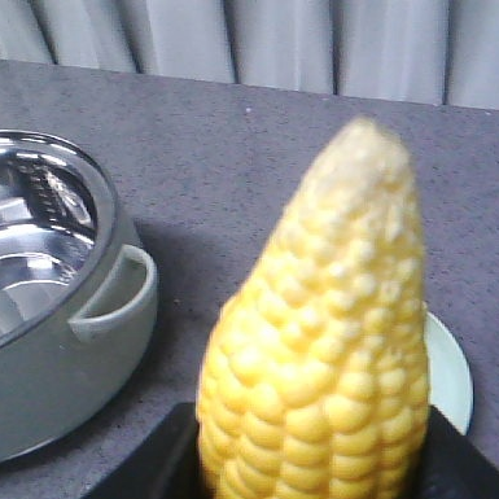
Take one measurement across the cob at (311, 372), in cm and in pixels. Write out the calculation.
Actual size ≈ 3.5 cm
Opposite edges: (204, 364), (427, 382)
Size in the image = √((427 − 204)² + (382 − 364)²) = 224 px
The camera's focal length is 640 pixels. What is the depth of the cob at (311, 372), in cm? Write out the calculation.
Distance from the camera = focal length × actual size / size in the image = 640 × 3.5 / 224 = 10.0 cm
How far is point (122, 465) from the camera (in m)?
0.091
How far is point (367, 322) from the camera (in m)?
0.091
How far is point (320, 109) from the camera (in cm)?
76.0
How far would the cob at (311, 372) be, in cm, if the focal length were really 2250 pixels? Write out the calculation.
Distance from the camera = focal length × actual size / size in the image = 2250 × 3.5 / 224 = 35.2 cm
